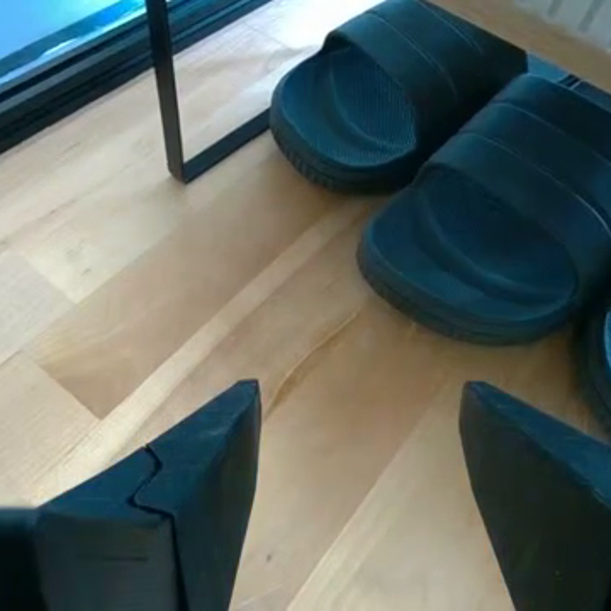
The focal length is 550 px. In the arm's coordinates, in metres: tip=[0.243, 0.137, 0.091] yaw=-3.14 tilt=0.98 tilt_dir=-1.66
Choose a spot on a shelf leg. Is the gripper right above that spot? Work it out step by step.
Shelf leg: at (163, 84)
Going straight down, the gripper lands at: (290, 535)
Error right in the image ~ -0.065 m
Error up in the image ~ 0.169 m
Image right, in the arm's axes = (cos(yaw), sin(yaw)) = (cos(-3.14), sin(-3.14)) = (-1.000, -0.002)
Image up, in the arm's axes = (-sin(yaw), cos(yaw)) = (0.002, -1.000)
Move = error right * image right + error up * image up = -0.065 * (-1.000, -0.002) + 0.169 * (0.002, -1.000) = (0.065, -0.169) m
Target = tip + move = (0.243, 0.137) + (0.065, -0.169) = (0.308, -0.032) m
Distance to move = sqrt(0.065**2 + (-0.169)**2) = 0.181 m
Lined up (within 0.02 m)? 0.181 >= 0.02, so no
